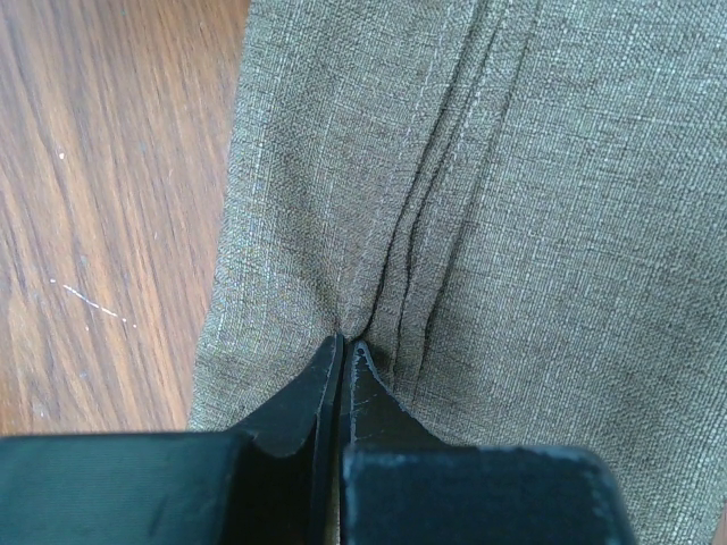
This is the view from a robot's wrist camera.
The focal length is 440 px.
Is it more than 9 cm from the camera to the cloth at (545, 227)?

Yes

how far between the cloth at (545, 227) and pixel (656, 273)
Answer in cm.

Approximately 3.0 cm

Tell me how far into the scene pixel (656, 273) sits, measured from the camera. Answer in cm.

Approximately 11.4 cm

